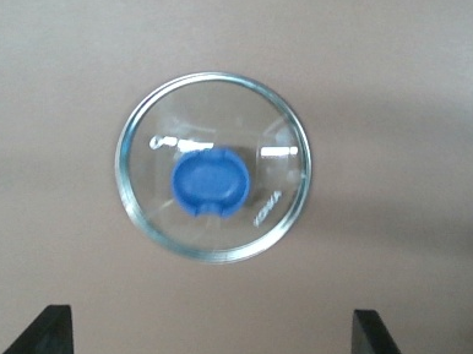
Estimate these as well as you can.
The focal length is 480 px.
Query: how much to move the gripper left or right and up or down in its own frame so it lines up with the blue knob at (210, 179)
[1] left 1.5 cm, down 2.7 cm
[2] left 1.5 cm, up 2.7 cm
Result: [2] left 1.5 cm, up 2.7 cm
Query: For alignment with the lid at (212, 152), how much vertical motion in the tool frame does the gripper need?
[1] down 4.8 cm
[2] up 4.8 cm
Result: [2] up 4.8 cm
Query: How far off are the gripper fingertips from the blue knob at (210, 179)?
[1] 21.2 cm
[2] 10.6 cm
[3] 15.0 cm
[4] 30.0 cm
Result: [1] 21.2 cm
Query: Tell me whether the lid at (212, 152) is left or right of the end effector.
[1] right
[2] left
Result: [2] left
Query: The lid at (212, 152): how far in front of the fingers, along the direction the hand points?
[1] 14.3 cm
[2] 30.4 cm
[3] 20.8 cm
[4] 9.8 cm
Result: [3] 20.8 cm
